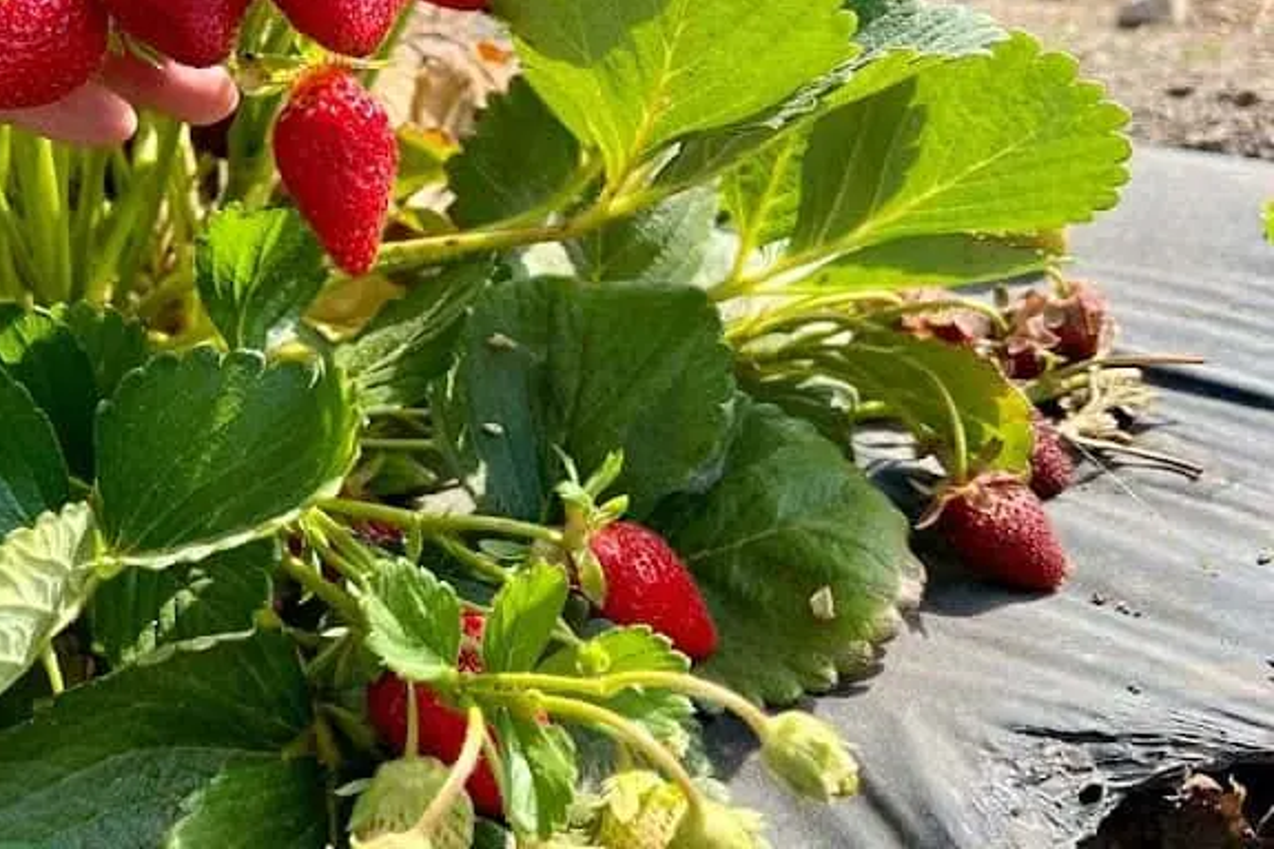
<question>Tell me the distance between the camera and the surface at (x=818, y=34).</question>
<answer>I'd say 618 mm.</answer>
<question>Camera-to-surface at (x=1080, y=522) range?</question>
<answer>I'd estimate 777 mm.</answer>
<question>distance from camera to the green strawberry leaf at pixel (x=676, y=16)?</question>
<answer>Its depth is about 623 mm.</answer>
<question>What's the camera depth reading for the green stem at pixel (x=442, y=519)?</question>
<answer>Roughly 638 mm from the viewpoint.</answer>
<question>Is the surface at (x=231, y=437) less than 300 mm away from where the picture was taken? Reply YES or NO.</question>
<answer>NO</answer>
